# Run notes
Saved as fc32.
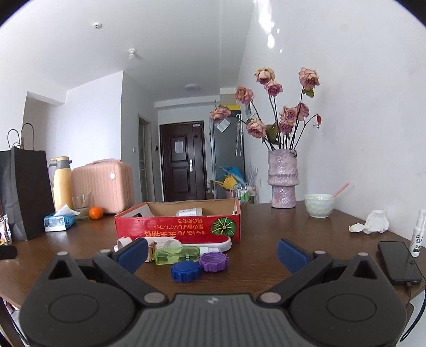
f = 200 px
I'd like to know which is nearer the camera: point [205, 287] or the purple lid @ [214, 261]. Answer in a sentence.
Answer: Between point [205, 287] and the purple lid @ [214, 261], the one that comes first in depth is point [205, 287].
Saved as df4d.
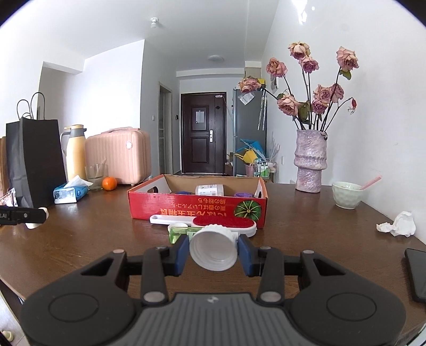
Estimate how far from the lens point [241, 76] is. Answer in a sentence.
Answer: The depth at point [241, 76] is 4270 mm.
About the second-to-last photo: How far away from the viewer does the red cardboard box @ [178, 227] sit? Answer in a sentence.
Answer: The photo places the red cardboard box @ [178, 227] at a depth of 460 mm.
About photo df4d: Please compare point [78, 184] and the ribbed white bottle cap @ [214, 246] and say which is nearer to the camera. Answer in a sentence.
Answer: Point [78, 184] and the ribbed white bottle cap @ [214, 246] differ in depth, and the closer of them is the ribbed white bottle cap @ [214, 246].
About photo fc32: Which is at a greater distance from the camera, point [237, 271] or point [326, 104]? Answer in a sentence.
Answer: Of point [237, 271] and point [326, 104], the one sitting further away is point [326, 104].
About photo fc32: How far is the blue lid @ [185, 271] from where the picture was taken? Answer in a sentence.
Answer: The depth at the blue lid @ [185, 271] is 306 mm.
